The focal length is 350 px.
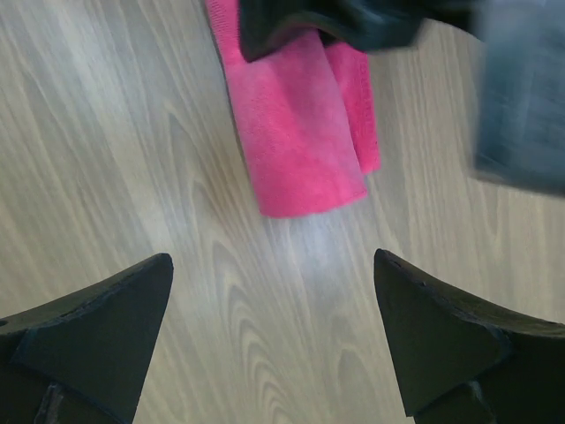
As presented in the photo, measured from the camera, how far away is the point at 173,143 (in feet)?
0.750

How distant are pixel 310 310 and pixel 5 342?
22.5 cm

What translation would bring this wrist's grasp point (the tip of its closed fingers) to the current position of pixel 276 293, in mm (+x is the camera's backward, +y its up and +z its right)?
(-113, -40, 0)

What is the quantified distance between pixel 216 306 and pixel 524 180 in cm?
22.5

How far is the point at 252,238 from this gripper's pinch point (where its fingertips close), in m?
0.102

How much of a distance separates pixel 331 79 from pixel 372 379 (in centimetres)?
24.0

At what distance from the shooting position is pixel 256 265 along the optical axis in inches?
10.05

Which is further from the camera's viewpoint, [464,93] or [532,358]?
[464,93]

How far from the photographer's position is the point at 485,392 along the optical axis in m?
0.067

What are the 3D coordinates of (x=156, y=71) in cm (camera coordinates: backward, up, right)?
(-21.7, 8.9, -8.0)

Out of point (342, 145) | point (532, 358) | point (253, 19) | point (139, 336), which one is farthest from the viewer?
point (342, 145)

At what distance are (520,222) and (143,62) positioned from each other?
296 millimetres

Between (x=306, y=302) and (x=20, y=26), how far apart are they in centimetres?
25.6

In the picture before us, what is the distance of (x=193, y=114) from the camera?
226mm

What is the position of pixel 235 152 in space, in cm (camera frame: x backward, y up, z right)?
(-23.4, 4.2, -3.3)

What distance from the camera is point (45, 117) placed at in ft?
0.710

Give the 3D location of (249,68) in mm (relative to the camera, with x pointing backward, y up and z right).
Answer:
(-182, 76, -18)

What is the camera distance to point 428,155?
0.250 m

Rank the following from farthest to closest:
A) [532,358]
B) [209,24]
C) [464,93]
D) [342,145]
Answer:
[464,93], [209,24], [342,145], [532,358]

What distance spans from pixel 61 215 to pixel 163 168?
0.076 metres

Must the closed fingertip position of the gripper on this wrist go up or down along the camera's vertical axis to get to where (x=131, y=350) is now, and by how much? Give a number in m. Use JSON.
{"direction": "down", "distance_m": 0.024}

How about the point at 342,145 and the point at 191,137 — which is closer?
the point at 342,145

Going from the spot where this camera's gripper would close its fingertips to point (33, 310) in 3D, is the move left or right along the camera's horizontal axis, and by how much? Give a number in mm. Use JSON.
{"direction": "left", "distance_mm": 58}

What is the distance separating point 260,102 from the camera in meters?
0.180

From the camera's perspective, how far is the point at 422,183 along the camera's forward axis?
0.834ft

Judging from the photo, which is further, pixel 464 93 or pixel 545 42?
pixel 464 93

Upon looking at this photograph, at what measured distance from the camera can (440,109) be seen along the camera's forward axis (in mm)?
243
